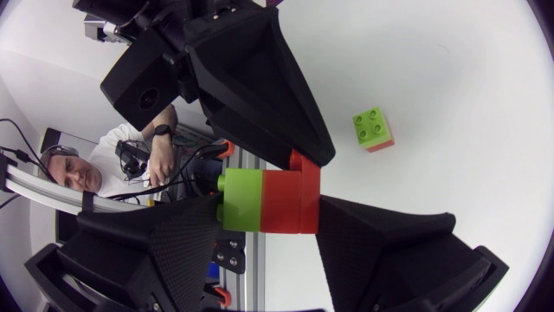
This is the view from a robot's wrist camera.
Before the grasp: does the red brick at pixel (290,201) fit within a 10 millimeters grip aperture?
no
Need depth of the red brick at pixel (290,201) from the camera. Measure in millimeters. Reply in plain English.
107 millimeters or so.
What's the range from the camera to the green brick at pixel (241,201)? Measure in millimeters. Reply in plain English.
I'd estimate 107 millimeters.
